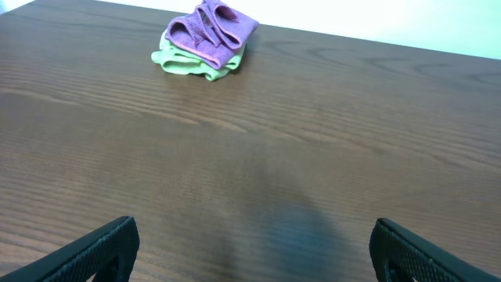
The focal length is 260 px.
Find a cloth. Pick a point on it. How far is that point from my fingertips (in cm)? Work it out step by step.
Where the fingertips would meet: pixel (250, 231), depth ≈ 9.5 cm
Cloth: pixel (209, 32), depth ≈ 37.1 cm
Ahead = object depth - fingertip depth = 37.1 - 9.5 = 27.6 cm
Right of the fingertips ≈ -6.2 cm
Down from the fingertips ≈ -19.3 cm
Straight-line distance = √(ahead² + right² + down²) = √(27.6² + (-6.2)² + (-19.3)²) = 34.2 cm
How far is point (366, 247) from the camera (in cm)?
23.2
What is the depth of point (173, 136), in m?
0.31
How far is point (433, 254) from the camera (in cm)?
6.6
